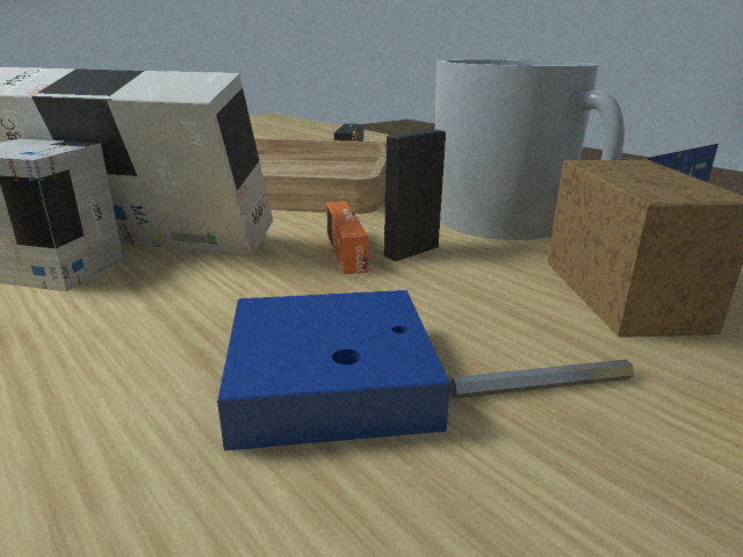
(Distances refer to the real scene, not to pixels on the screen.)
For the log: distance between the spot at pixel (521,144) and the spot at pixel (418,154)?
6.2 cm
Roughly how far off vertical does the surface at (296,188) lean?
0 degrees
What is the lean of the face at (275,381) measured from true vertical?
90 degrees
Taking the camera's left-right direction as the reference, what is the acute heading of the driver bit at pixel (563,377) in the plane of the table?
11 degrees
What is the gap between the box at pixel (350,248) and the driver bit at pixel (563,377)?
10.2 cm
